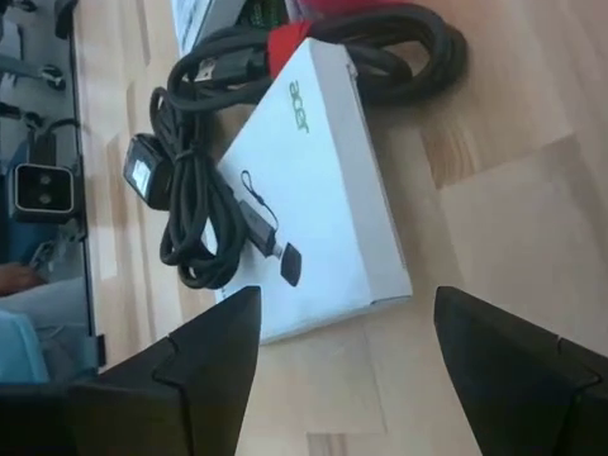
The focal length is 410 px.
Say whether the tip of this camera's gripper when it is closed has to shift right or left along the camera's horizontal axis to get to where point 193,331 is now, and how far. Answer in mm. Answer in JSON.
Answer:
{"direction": "left", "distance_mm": 33}

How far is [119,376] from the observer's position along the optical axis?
6.1 centimetres

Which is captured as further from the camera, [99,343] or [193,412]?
[99,343]

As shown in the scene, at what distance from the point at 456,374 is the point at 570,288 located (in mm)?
48

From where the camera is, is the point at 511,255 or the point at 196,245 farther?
the point at 196,245

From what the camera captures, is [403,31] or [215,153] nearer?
[403,31]

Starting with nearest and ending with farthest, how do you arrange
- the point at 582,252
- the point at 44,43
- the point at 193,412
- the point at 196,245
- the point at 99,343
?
the point at 193,412 → the point at 582,252 → the point at 196,245 → the point at 99,343 → the point at 44,43

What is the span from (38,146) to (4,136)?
3.555 m

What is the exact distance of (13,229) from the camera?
6.174ft

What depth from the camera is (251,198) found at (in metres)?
0.162

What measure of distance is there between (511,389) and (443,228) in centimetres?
7.6

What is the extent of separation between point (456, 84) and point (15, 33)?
181.52 inches

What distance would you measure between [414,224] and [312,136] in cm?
5.2

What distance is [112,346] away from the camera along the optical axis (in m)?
0.323

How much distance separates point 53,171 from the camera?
36.5 centimetres

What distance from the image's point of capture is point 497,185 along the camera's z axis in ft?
0.426

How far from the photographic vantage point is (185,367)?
0.210 feet

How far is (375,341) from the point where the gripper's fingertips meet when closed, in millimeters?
58

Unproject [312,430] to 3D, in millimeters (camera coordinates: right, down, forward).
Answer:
(4, 88, 179)

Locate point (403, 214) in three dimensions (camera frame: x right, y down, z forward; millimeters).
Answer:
(37, -5, 152)

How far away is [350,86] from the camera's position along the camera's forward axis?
0.128 m

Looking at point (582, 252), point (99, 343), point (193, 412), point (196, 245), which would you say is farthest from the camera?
point (99, 343)

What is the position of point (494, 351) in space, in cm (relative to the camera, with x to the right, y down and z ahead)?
(3.7, 2.4, 7.8)

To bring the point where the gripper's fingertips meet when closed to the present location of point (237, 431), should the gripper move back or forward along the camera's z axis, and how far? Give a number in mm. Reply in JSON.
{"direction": "back", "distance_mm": 21}

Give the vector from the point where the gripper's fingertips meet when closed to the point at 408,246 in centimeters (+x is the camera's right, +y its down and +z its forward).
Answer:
(2.6, -1.3, 4.2)

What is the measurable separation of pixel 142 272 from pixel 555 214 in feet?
0.849

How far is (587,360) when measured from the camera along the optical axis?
0.215 ft
